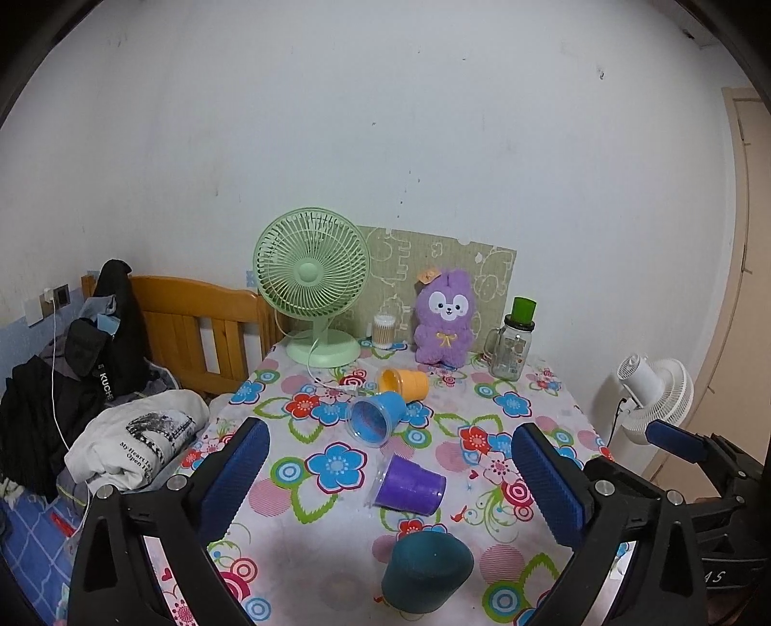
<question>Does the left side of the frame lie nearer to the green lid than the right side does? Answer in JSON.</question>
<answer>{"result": "no"}</answer>
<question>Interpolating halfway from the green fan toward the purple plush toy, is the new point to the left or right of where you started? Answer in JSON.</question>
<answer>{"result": "right"}</answer>
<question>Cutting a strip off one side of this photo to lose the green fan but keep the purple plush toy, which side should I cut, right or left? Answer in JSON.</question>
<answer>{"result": "left"}</answer>
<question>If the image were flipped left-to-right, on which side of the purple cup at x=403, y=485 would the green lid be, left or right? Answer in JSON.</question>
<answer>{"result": "left"}</answer>
